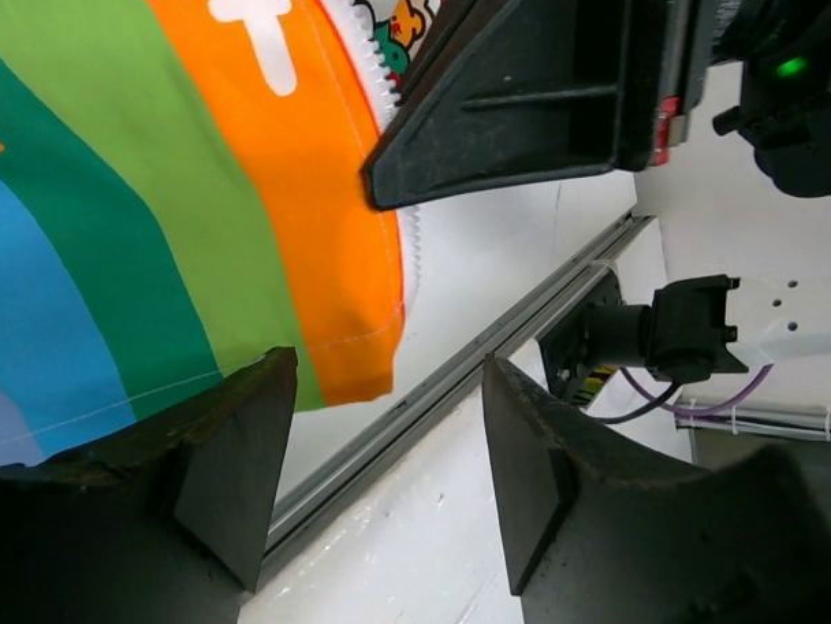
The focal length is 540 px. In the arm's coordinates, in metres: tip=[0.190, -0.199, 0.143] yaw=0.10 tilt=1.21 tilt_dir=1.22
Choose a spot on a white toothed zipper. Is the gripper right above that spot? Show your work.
White toothed zipper: at (369, 62)
Where the gripper would land: (362, 363)
Offset right in the image ≈ -0.022 m
Offset up in the image ≈ 0.075 m
Image right, in the arm's axes = (cos(yaw), sin(yaw)) = (cos(0.10), sin(0.10)) = (0.995, 0.100)
Image up, in the arm's axes = (-sin(yaw), cos(yaw)) = (-0.100, 0.995)
Move = offset right × image right + offset up × image up = -0.022 × (0.995, 0.100) + 0.075 × (-0.100, 0.995) = (-0.029, 0.072) m
New position = tip + move = (0.190, -0.199) + (-0.029, 0.072) = (0.161, -0.127) m
Distance to move = √((-0.029)² + 0.072²) = 0.078 m
Lined up (within 0.02 m)? 0.078 ≥ 0.02, so no
